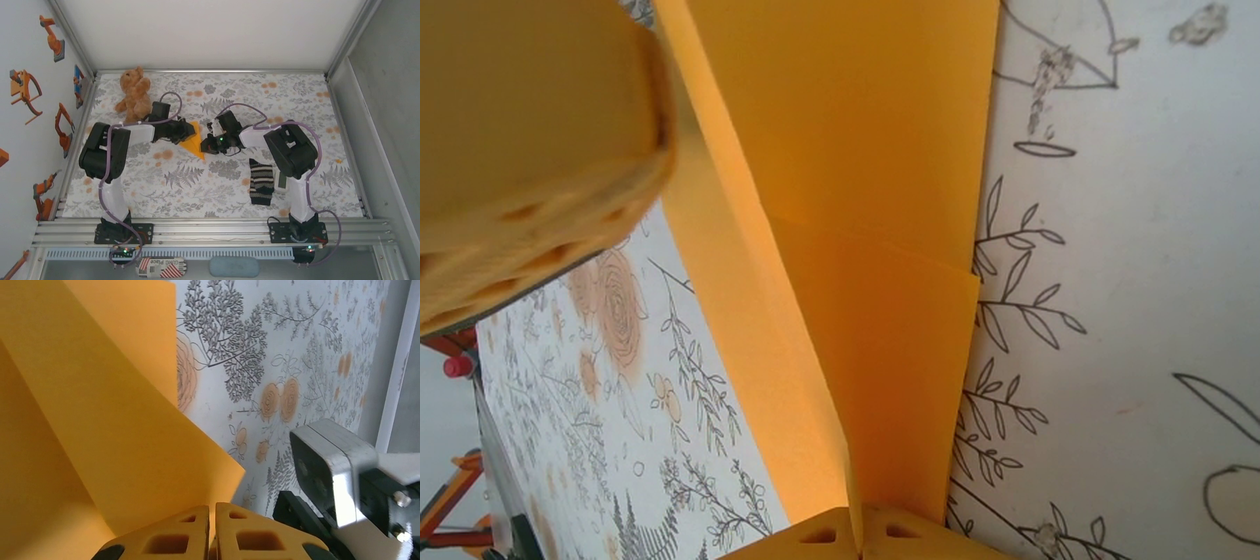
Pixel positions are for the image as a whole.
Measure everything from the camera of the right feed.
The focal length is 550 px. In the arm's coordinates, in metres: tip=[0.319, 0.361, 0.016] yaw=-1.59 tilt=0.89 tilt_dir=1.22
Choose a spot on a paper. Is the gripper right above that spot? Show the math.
Paper: pixel (857, 207)
Where the gripper would land: (880, 523)
Offset right in the picture ~ 0.008 m (measured parallel to the ground, though from here the point appears left of the landing spot)
Offset up in the picture ~ 0.053 m
Picture right, in the arm's axes = (cos(yaw), sin(yaw)) = (cos(-1.59), sin(-1.59)) = (-0.019, -1.000)
Picture up, in the arm's axes = (-sin(yaw), cos(yaw)) = (1.000, -0.019)
Move = offset right * picture right + offset up * picture up = 0.008 * (-0.019, -1.000) + 0.053 * (1.000, -0.019) = (0.053, -0.009) m
New position = tip + move = (0.319, 0.361) + (0.053, -0.009) = (0.372, 0.352) m
Length of the move = sqrt(0.053**2 + (-0.009)**2) = 0.054 m
Lined up (within 0.02 m)? 0.054 >= 0.02, so no
